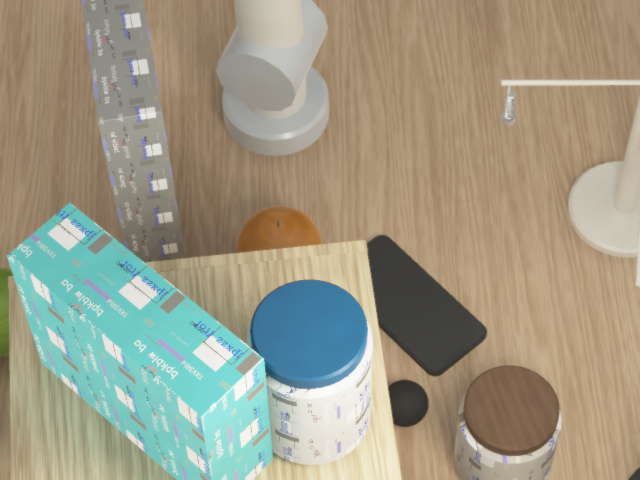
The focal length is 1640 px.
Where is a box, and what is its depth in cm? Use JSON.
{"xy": [143, 352], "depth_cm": 110.3}
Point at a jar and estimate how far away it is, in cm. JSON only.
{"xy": [507, 426], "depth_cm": 137.4}
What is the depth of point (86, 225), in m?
1.160
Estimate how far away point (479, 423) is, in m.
1.376
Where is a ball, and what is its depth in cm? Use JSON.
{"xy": [407, 402], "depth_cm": 145.9}
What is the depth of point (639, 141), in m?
1.499
